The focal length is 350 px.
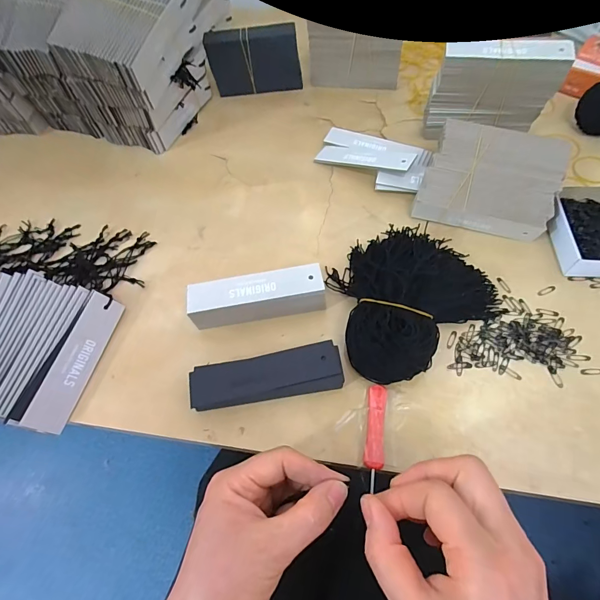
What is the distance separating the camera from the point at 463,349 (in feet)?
1.052

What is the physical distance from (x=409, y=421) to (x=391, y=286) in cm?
11.5

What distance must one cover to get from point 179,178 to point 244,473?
37.7 cm

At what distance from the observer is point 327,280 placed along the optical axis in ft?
1.201

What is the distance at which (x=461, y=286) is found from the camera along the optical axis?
0.338 meters

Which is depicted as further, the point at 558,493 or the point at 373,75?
the point at 373,75

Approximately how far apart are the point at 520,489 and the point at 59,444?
1.159 meters

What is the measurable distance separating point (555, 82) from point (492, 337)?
11.56 inches

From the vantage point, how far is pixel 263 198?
17.22 inches

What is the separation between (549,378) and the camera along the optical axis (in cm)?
30.2

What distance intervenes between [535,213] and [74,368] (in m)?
0.469

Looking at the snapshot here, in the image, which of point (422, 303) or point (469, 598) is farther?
point (422, 303)

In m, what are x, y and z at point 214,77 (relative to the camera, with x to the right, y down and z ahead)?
(-0.126, -0.330, 0.525)

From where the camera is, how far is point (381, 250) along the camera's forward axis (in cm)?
35.5

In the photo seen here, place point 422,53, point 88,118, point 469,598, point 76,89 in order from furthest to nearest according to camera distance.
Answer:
point 422,53, point 88,118, point 76,89, point 469,598

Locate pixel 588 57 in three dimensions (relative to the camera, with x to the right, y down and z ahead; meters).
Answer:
(0.397, -0.333, 0.487)

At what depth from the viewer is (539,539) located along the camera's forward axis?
858 millimetres

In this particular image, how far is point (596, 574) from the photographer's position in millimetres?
826

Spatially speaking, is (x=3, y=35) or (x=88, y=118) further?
(x=88, y=118)

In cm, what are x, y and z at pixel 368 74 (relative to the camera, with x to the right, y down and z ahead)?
(10.0, -32.9, 51.6)

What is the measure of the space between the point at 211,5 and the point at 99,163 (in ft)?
1.024

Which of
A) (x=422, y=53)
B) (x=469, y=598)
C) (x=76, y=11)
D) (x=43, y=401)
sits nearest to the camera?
(x=469, y=598)

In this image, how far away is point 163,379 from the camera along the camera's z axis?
0.323 metres
